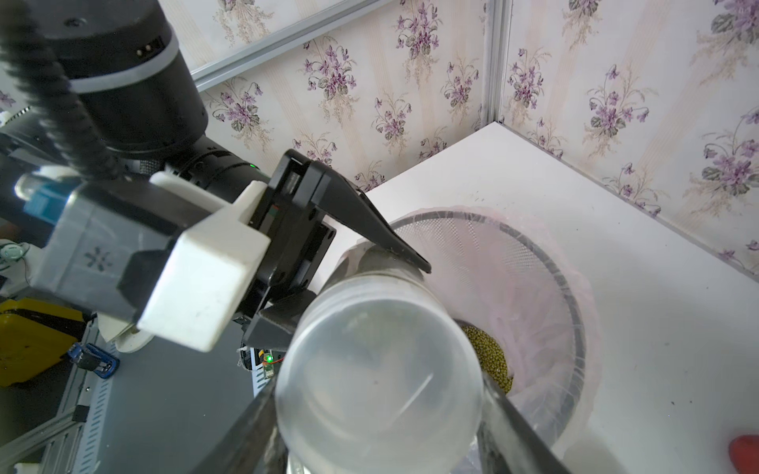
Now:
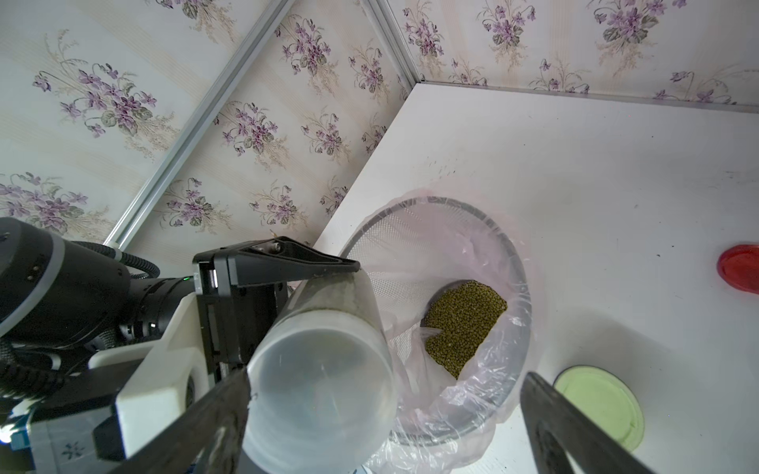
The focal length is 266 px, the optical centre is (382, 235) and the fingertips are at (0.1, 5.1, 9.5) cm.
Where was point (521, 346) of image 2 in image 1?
[560, 422]
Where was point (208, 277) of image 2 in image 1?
[287, 179]
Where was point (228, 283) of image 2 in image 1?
[309, 197]
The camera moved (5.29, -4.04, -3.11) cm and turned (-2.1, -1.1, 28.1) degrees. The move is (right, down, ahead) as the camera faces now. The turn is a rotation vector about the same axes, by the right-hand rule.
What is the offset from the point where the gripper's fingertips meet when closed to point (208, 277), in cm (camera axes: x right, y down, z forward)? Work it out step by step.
Same point in image 1: (287, 179)
Lens distortion: small, but non-square pixels can throw off triangulation
Depth by eye ≈ 17.3 cm
Right of the camera = (x − centre x) × depth / focal length = (208 − 382) × 17.3 / 266 = -11.3 cm
Down from the camera = (y − centre y) × depth / focal length = (277 − 235) × 17.3 / 266 = 2.7 cm
From the fingertips = (right, down, depth) − fingertips = (-11.3, 2.7, 17.3) − (0.1, 5.1, 9.5) = (-11.4, -2.4, 7.8) cm
Would closing now pinch that exact spot? no
